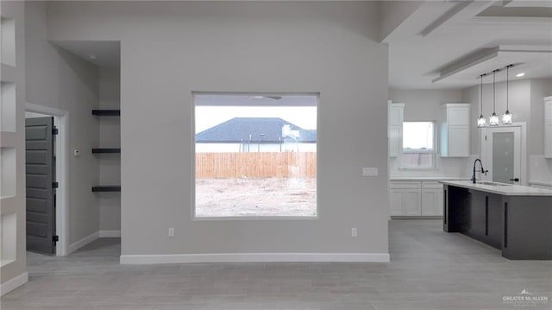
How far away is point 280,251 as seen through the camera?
4578 millimetres

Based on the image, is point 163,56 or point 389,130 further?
point 389,130

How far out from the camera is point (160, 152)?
448cm

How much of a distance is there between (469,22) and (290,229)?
3456mm

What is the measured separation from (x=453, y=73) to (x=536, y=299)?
4.07 m

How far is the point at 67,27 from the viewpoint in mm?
4473

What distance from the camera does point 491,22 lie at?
4.19 metres

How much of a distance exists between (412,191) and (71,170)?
21.3ft

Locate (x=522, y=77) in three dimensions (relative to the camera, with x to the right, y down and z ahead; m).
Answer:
(4.81, -1.51, 6.62)

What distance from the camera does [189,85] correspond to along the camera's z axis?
450 cm

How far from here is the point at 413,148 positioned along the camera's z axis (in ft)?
26.4

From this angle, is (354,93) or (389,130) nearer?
(354,93)

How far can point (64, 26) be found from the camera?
4.47 metres

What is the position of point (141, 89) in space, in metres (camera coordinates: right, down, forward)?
(-1.77, -0.86, 4.45)

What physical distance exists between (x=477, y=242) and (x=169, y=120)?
519 cm

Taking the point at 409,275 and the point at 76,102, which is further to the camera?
the point at 76,102

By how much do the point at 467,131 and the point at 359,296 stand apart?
229 inches

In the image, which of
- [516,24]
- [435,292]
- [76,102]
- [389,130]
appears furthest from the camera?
[389,130]

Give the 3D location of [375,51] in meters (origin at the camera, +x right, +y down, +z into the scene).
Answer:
(1.34, -1.39, 4.55)

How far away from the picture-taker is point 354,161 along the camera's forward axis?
458cm

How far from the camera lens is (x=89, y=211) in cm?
559

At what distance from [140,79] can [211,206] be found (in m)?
1.94

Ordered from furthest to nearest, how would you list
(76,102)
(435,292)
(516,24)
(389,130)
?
(389,130), (76,102), (516,24), (435,292)
